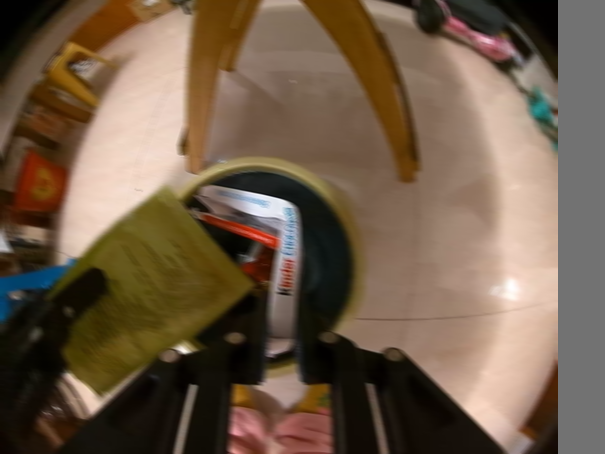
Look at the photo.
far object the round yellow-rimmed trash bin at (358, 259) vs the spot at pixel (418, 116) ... the spot at pixel (418, 116)
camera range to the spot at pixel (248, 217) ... 155 mm
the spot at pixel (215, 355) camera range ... 66 mm
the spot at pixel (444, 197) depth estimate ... 413 mm
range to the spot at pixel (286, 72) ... 490 mm
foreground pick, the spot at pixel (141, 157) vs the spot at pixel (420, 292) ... the spot at pixel (420, 292)
